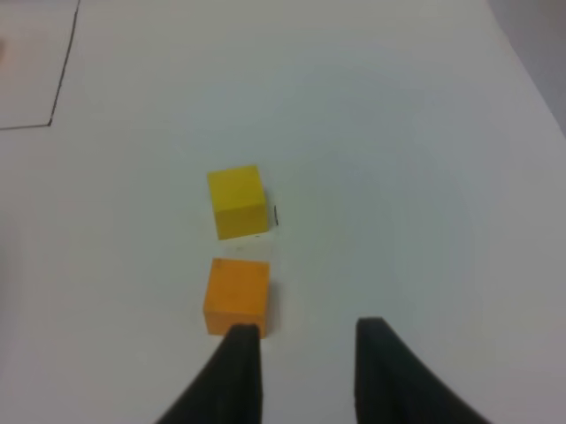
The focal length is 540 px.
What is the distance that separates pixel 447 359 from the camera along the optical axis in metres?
0.37

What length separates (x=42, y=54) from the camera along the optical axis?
577 mm

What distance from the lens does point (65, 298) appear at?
0.40 m

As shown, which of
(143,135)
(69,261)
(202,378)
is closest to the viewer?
(202,378)

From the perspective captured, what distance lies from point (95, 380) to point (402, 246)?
0.25 meters

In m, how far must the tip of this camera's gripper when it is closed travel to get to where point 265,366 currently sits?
0.26

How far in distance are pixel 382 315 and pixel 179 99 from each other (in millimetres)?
295

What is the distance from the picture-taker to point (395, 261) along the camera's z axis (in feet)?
1.39

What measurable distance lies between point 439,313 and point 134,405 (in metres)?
0.22

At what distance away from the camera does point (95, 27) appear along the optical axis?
61.1cm

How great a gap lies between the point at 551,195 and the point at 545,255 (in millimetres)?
67

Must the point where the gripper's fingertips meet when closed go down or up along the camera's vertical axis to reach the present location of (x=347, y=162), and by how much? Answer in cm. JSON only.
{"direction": "up", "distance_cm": 7.6}

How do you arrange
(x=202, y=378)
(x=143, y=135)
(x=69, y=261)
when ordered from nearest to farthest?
(x=202, y=378) → (x=69, y=261) → (x=143, y=135)

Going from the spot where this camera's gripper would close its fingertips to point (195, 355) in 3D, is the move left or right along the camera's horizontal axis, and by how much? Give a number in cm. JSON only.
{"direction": "left", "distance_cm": 6.4}

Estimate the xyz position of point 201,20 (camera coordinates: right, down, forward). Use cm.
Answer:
(-9.6, -22.1, 62.5)

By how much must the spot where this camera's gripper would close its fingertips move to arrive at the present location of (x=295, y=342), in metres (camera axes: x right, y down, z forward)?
(0.005, 0.061, 0.259)

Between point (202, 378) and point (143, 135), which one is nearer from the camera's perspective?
point (202, 378)

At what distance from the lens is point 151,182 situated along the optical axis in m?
0.47

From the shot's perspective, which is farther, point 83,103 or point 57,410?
point 83,103

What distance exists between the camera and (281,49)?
1.948 feet

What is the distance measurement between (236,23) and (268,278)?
0.37 meters

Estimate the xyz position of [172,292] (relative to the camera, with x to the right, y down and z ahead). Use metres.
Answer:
(-0.084, 0.060, 0.402)

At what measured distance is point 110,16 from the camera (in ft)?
2.05

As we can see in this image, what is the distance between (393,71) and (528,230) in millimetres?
226

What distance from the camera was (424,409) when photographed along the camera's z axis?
8.1cm

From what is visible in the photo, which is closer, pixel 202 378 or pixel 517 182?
pixel 202 378

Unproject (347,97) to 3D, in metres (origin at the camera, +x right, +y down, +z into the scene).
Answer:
(0.063, -0.117, 0.546)
